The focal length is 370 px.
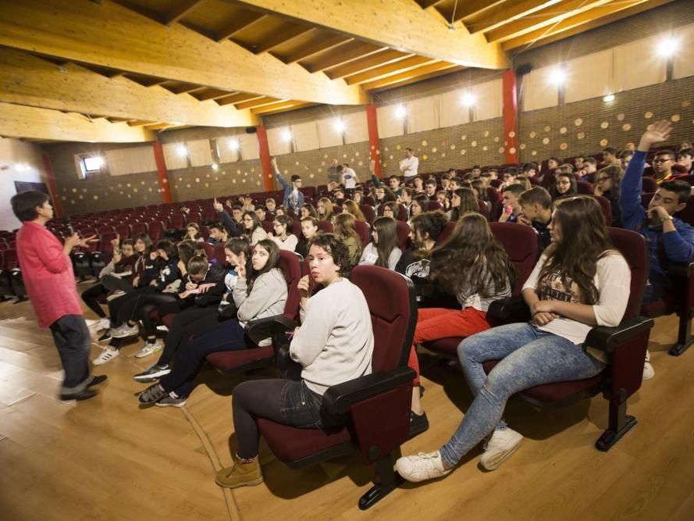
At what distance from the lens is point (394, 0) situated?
6.22 metres

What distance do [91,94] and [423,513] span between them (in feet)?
32.2

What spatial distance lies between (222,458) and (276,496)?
48cm

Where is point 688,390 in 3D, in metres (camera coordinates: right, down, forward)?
(1.83, 0.70, 1.94)

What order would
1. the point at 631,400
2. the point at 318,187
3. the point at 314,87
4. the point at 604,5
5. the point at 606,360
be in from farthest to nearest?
1. the point at 318,187
2. the point at 314,87
3. the point at 604,5
4. the point at 631,400
5. the point at 606,360

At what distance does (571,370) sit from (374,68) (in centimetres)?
977

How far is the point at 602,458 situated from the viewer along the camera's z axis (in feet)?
5.35

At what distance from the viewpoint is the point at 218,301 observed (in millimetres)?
3317

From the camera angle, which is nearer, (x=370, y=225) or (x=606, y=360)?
(x=606, y=360)

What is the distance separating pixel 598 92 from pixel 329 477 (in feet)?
32.9

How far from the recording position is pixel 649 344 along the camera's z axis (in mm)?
2424

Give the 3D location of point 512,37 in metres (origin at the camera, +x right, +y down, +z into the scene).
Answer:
(3.62, -4.88, 8.04)

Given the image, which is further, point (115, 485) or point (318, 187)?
point (318, 187)

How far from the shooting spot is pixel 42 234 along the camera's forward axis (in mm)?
2704

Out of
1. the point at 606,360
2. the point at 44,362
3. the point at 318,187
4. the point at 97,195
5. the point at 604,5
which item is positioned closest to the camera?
the point at 606,360

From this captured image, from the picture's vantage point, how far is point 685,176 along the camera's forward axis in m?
3.62

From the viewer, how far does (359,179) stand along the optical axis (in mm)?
13015

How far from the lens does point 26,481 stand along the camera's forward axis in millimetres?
2176

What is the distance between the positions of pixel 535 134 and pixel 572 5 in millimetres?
3079

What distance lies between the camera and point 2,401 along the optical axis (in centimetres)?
316

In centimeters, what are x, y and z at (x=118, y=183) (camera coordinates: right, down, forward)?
(-979, -332, 1635)

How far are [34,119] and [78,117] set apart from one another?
1331 millimetres

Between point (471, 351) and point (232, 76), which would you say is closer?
point (471, 351)
